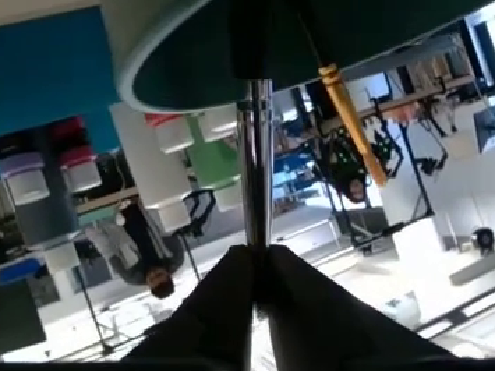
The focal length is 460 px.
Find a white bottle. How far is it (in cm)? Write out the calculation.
Position in the image: (158, 168)
Edge pixels: (132, 171), (174, 156)
Apparent size = √((174 - 132)² + (171 - 156)²) = 45 px
Real size ≈ 4.2 cm
Distance from the camera = focal length · real size / apparent size = 460 · 4.2 / 45 = 42.9 cm
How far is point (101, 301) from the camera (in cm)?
403.2
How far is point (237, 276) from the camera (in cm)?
8.7
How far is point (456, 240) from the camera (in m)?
4.326
